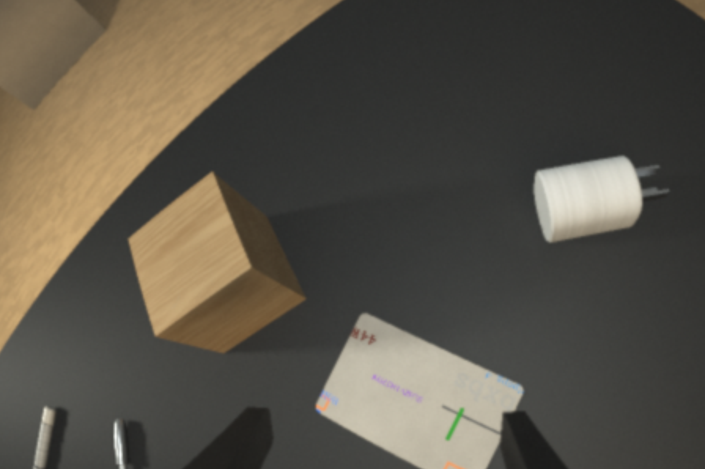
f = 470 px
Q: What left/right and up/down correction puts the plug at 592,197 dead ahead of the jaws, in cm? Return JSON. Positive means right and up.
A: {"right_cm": 8.4, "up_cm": 7.2}
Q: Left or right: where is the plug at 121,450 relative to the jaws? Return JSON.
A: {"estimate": "left"}
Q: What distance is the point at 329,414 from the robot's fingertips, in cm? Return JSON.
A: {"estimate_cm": 8.1}
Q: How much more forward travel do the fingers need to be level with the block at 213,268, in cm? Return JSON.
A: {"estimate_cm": 5.1}
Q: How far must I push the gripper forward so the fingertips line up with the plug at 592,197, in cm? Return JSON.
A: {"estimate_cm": 5.7}
